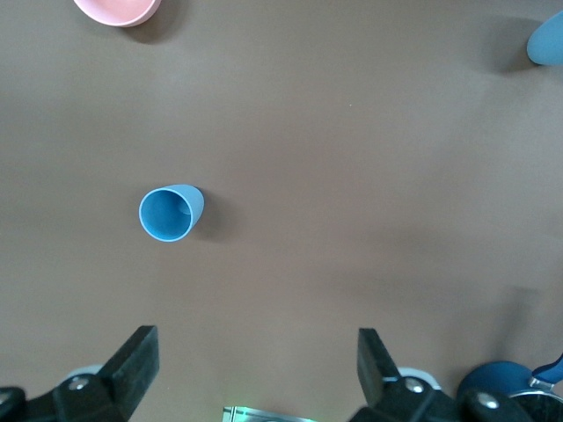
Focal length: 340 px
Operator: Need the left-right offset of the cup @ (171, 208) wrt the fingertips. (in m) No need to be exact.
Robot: Around 0.17 m to the left.
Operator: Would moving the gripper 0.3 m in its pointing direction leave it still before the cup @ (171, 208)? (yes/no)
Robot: Yes.
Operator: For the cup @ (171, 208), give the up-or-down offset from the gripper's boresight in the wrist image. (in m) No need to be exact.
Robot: 0.02 m up in the wrist view.
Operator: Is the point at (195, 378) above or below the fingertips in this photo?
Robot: In the photo, the point at (195, 378) is below the fingertips.
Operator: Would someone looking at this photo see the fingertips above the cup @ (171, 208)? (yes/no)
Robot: No.
